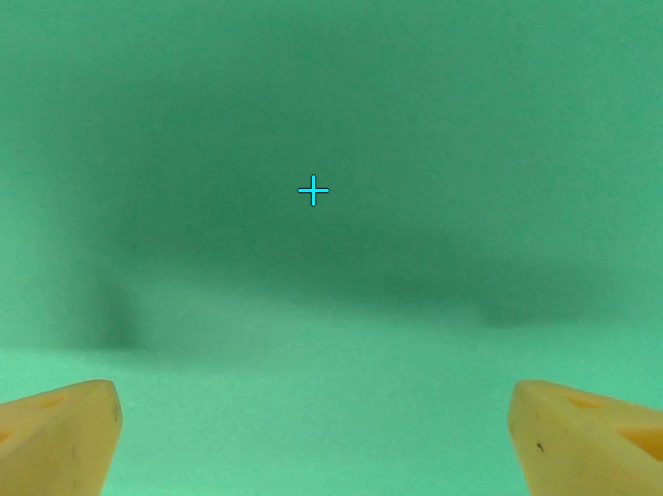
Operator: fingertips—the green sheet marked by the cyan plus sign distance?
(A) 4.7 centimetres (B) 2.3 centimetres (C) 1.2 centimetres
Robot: A
